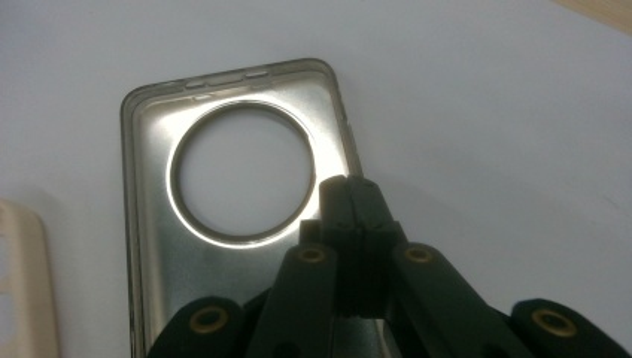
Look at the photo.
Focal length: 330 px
Does the camera see the case located at (170, 284) at a greater distance than pixel (121, 117)? (yes/no)
Answer: no
What's the depth to pixel (589, 266)? Use mm.
Answer: roughly 108 millimeters
What's the camera's distance to pixel (526, 251)? Use mm.
Answer: roughly 111 millimeters
Find the depth of pixel (443, 117). Use mm.
Answer: roughly 128 millimeters
how about pixel (434, 66), is it farther than 70 millimeters from the camera
(yes/no)
Answer: yes
